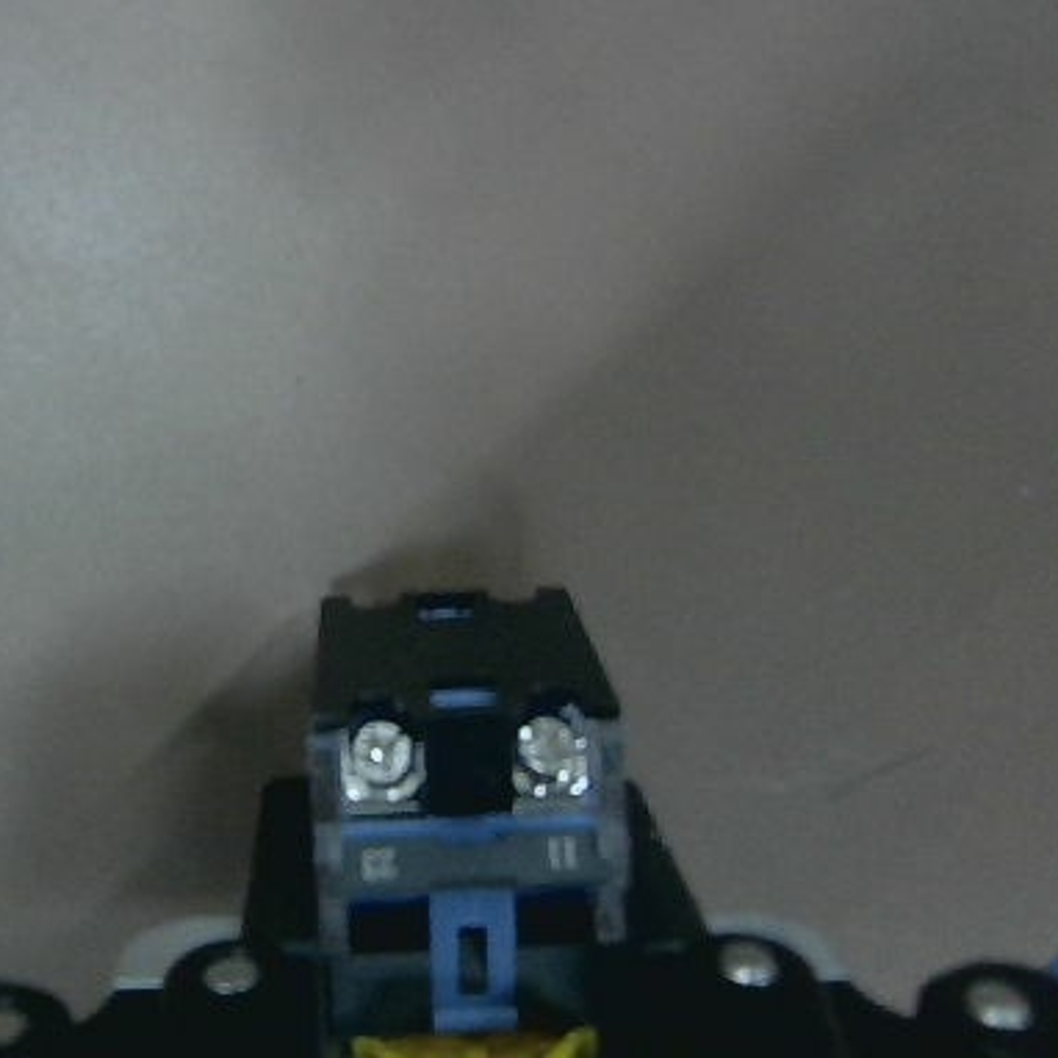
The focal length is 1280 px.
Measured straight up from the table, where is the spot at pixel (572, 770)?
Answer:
3.8 cm
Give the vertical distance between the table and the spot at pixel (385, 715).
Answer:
3.6 cm
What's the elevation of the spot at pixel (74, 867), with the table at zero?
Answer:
0.0 cm
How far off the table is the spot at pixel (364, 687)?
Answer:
3.0 cm
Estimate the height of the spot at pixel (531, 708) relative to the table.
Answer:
3.5 cm
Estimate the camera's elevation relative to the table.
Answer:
14.8 cm
